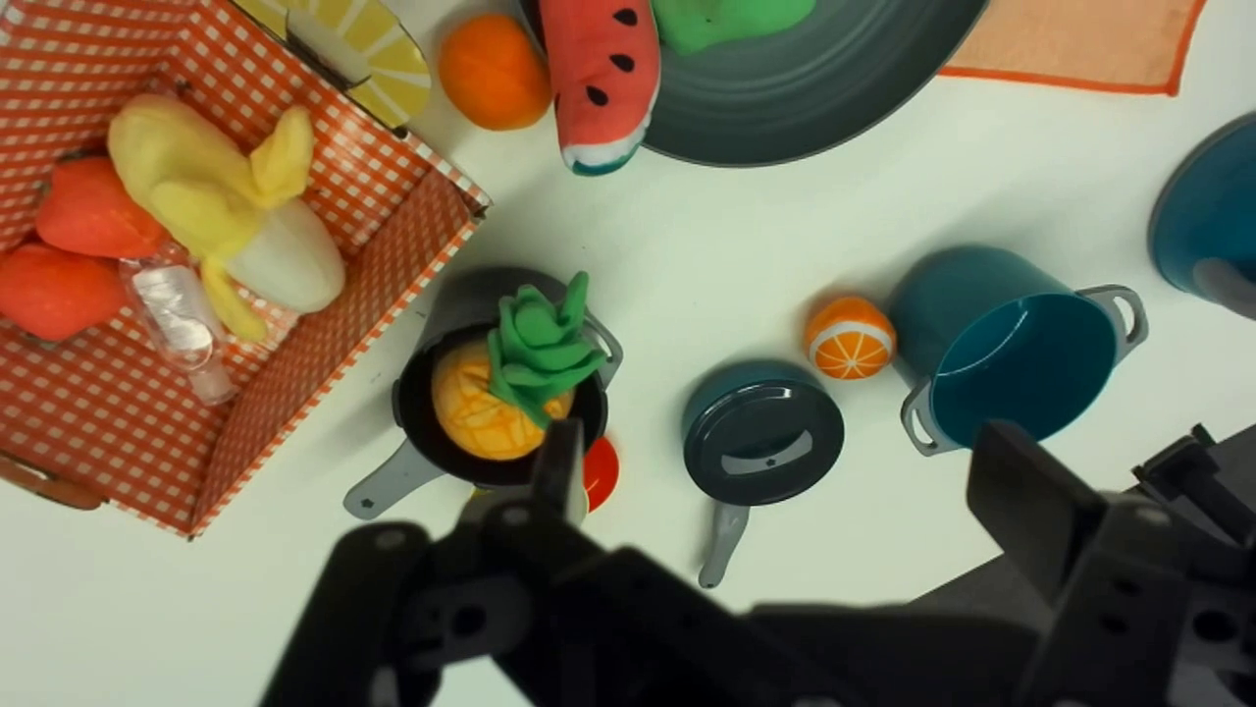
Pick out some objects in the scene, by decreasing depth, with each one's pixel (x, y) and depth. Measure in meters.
teal toy pot: [984, 333]; 0.496 m
small pan with lid: [755, 432]; 0.495 m
orange fruit toy: [850, 339]; 0.458 m
teal toy pot: [1202, 229]; 0.449 m
orange cloth napkin: [1121, 46]; 0.413 m
clear plastic bottle: [172, 301]; 0.411 m
large gray pan: [811, 87]; 0.400 m
red checkered basket: [96, 411]; 0.395 m
toy pineapple: [496, 397]; 0.377 m
plush banana: [244, 219]; 0.348 m
orange fruit toy: [489, 68]; 0.346 m
watermelon slice toy: [604, 55]; 0.319 m

